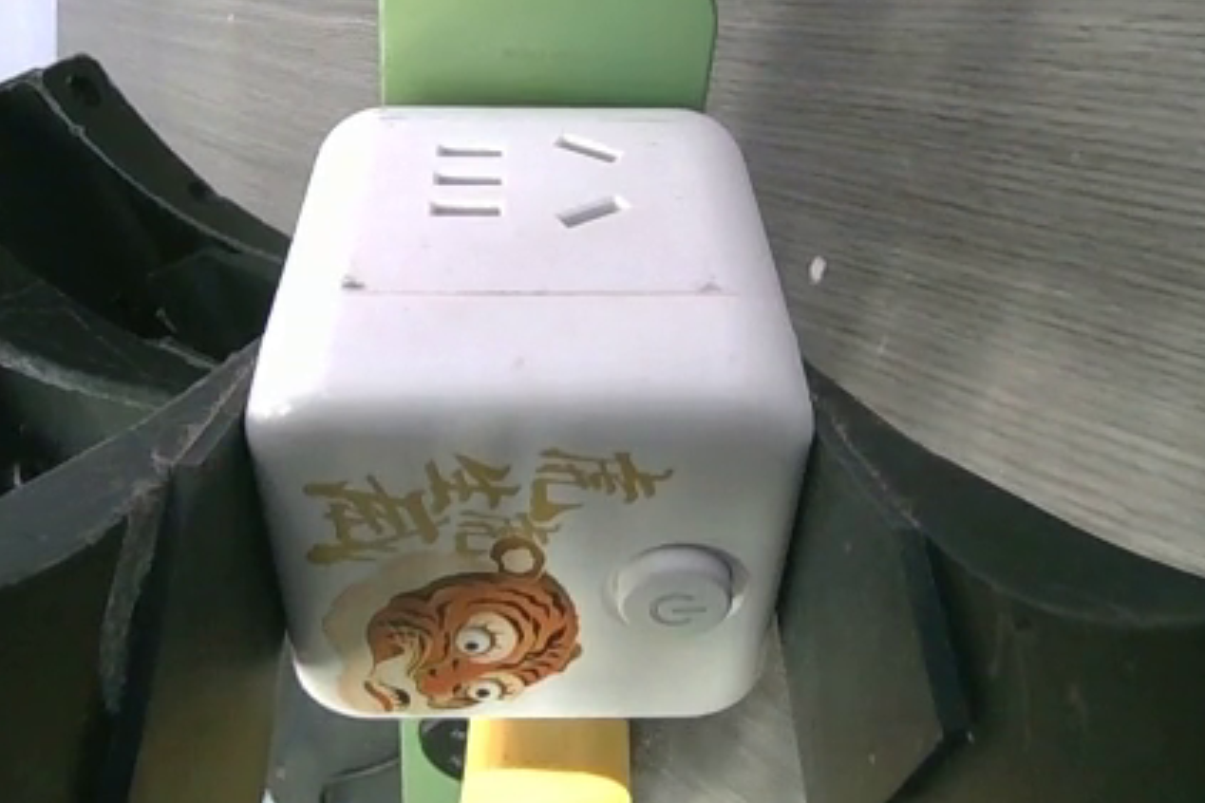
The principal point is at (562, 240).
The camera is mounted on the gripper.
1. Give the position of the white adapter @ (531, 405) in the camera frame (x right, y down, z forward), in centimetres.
(-0.3, 1.5, 10.4)
